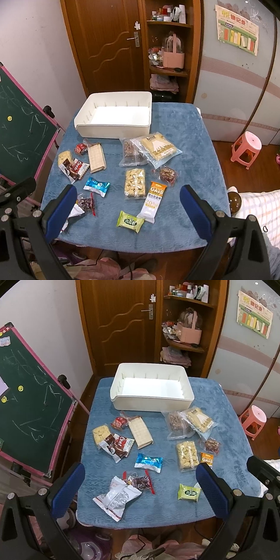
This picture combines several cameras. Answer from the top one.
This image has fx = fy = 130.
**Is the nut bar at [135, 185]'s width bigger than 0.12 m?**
No.

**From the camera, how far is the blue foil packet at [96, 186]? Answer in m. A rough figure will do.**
Depth: 0.40 m.

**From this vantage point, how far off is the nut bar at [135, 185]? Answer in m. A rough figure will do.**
Around 0.38 m.

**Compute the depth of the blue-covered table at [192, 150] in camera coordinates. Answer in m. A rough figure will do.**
Looks like 0.46 m.

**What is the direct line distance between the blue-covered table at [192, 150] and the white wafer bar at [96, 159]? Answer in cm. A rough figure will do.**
About 36 cm, straight-line.

